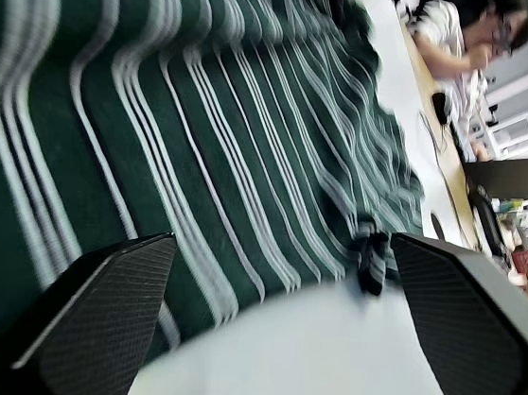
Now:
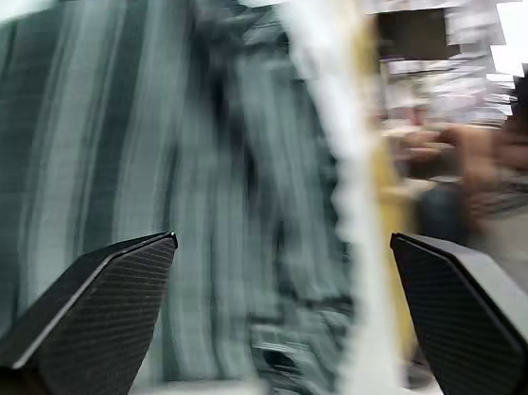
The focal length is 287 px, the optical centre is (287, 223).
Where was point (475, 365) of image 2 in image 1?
on the gripper
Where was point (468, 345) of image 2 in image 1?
on the gripper
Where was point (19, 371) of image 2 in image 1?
on the gripper
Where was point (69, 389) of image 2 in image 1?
on the gripper
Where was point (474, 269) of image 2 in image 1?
on the gripper
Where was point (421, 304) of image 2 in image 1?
on the gripper
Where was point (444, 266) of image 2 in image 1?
on the gripper
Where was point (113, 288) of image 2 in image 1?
on the gripper
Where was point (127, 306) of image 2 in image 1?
on the gripper
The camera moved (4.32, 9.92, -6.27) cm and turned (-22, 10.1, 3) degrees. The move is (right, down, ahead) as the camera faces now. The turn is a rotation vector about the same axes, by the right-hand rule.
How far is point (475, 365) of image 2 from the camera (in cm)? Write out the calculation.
Same point in image 1: it moves with the camera, so can't triangulate
Estimated depth: about 6.1 cm
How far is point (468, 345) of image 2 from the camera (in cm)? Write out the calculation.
Same point in image 1: it moves with the camera, so can't triangulate
Estimated depth: about 6.2 cm
